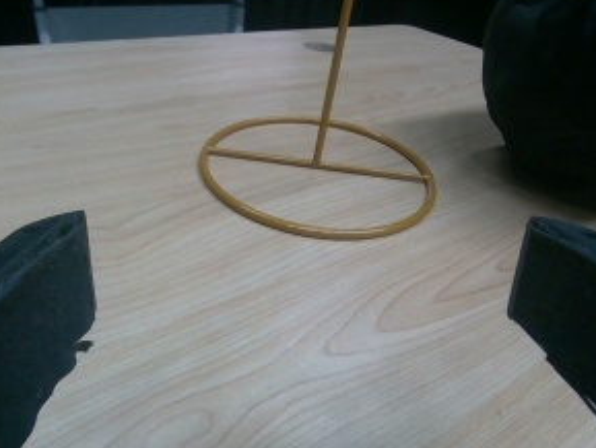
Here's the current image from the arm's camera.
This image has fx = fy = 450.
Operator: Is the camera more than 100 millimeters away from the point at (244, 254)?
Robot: Yes
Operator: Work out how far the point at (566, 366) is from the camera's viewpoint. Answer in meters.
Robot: 0.086 meters
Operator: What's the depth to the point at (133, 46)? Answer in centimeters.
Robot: 50.1 centimeters
